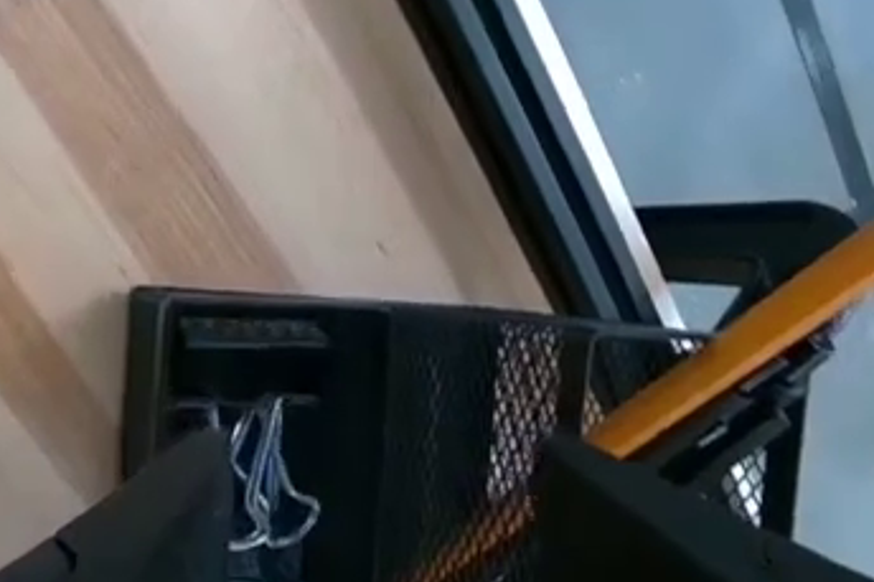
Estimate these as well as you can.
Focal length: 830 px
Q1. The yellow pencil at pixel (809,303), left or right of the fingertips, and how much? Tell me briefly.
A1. Should be 0.066m to the right.

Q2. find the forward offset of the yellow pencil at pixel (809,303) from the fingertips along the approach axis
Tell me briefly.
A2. 0.025m forward.

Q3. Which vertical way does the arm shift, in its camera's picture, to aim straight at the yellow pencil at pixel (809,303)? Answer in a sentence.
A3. That's a move up.

